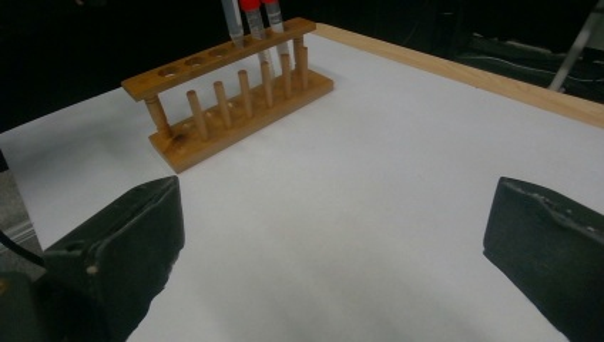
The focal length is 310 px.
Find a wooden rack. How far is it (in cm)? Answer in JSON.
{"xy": [190, 140], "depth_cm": 34.7}
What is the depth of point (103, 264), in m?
0.056
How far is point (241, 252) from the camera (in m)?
0.257
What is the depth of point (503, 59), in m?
1.733
